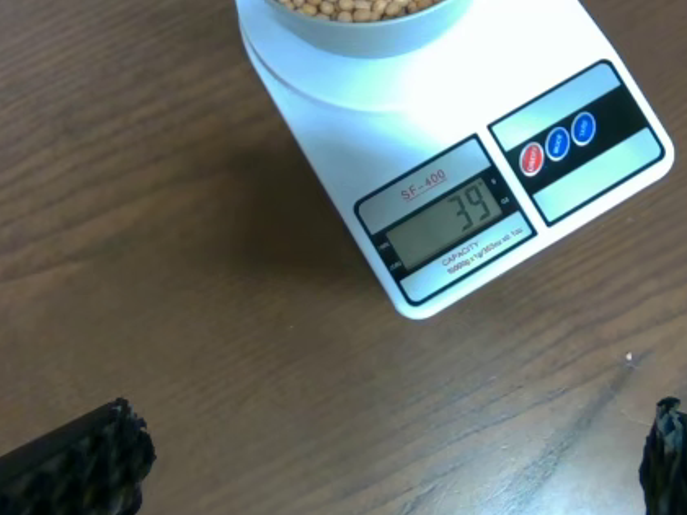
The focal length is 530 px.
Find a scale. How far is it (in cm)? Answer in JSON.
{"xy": [527, 189], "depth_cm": 24.5}
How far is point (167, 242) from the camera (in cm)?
26.7
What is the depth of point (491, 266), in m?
0.24
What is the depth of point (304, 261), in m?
0.26
